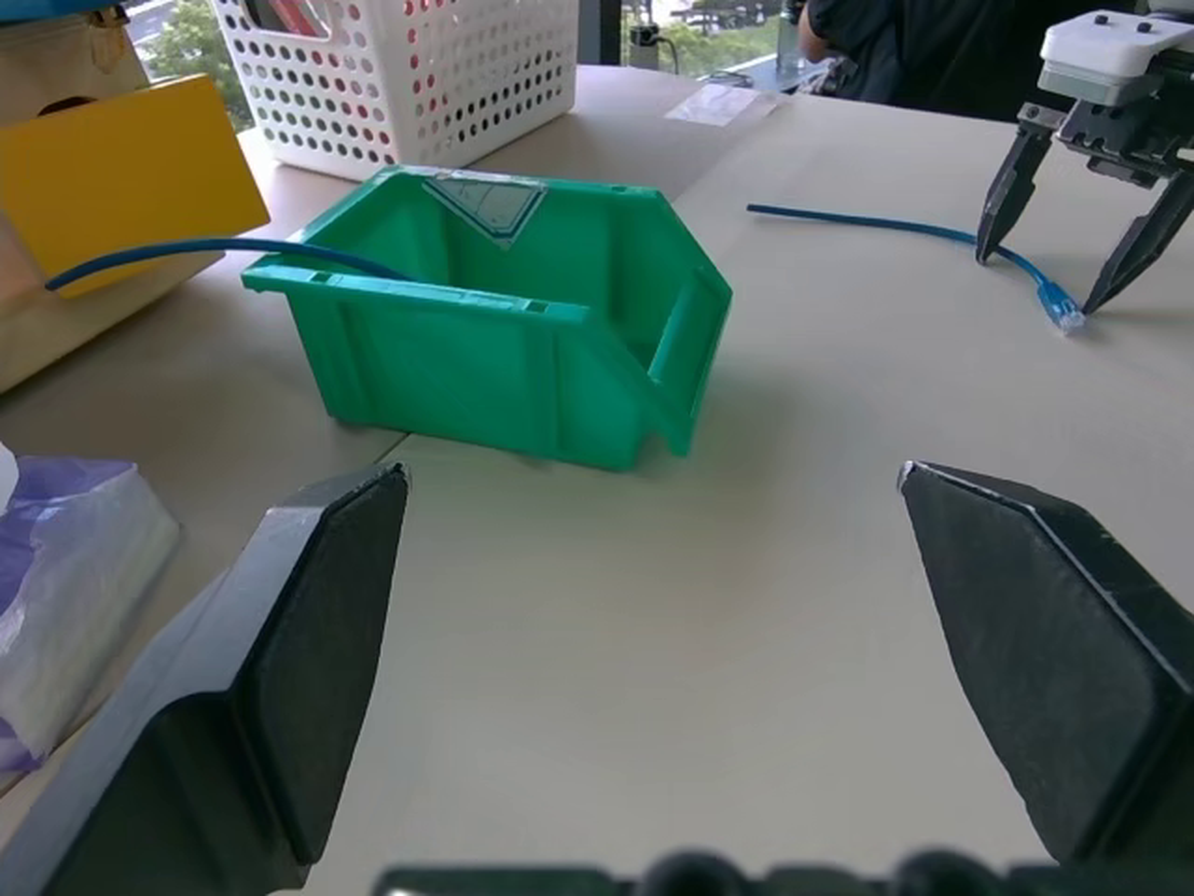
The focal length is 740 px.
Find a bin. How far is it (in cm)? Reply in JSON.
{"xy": [553, 325], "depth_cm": 25.3}
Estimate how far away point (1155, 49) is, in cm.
30.9
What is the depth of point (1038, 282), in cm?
40.1
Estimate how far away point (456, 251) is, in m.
0.365
